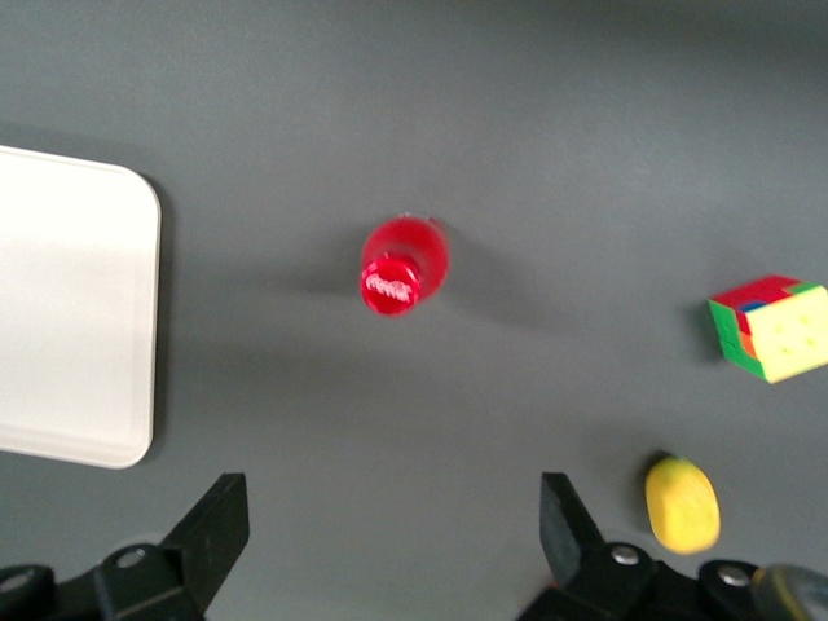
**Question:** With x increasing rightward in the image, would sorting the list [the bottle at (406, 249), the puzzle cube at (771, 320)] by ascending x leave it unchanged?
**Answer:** Yes.

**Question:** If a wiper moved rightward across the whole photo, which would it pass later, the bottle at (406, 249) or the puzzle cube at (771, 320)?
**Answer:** The puzzle cube.

